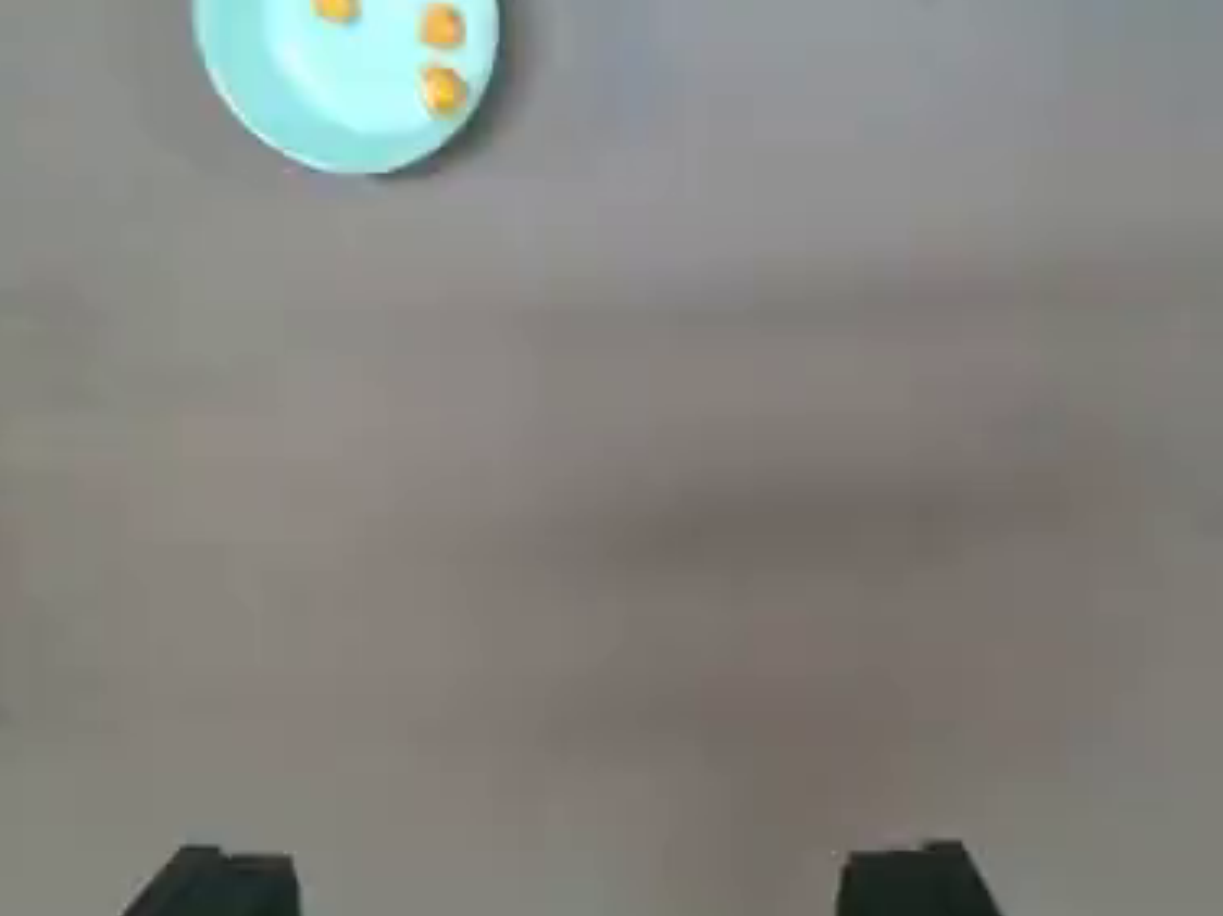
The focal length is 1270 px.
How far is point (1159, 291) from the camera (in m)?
0.537
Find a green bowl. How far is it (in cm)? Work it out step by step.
Location: (327, 92)
Opposite edges: (194, 9), (497, 9)
Size in the image = 497 - 194 = 303 px
Physical size: about 11.9 cm
Distance from the camera = focal length * physical size / size in the image = 1270 * 11.9 / 303 = 49.9 cm
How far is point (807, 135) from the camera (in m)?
0.529
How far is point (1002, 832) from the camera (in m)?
0.624
